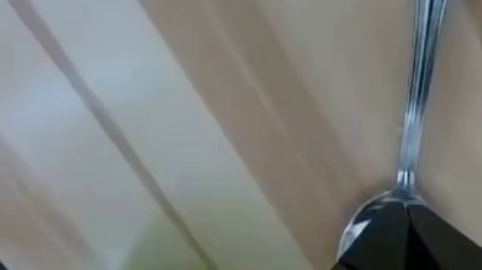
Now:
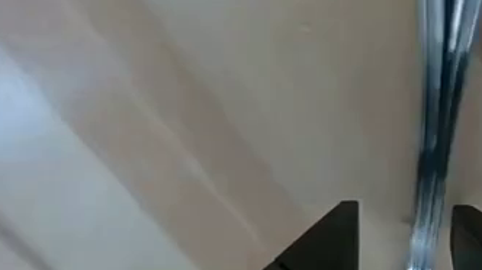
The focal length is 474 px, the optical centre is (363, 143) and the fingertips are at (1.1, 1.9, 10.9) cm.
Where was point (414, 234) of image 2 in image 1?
[406, 140]
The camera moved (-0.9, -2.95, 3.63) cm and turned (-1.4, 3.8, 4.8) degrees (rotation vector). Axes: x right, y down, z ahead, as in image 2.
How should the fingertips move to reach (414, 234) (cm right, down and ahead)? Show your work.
Match in image 1: (406, 140)
Lens distortion: small
Without the rotation = (406, 140) rotated by (1.4, -3.8, -4.8) degrees = (374, 126)
Disparity in y = 126 − 234 = -108 px
Pixels from centre = 126 − 143 = -17 px
Depth = (focal length × move down − pixels from centre × move ahead) ÷ disparity = (474 × (-2.95) − (-17) × 3.63) ÷ (-108) = (-1398.3 − (-61.71)) ÷ (-108) = -1336.59 ÷ (-108) = 12.4 cm
Right of the camera = (x − centre x) × depth ÷ focal length = (414 − 363) × 12.4 ÷ 474 = 1.3 cm
Down from the camera = (y − centre y) × depth ÷ focal length = (234 − 143) × 12.4 ÷ 474 = 2.4 cm
Offset = (right, down, depth) − fingertips = (1.3, 2.4, 12.4) − (1.1, 1.9, 10.9) = (0.2, 0.5, 1.5) cm
Between the fingers? maybe
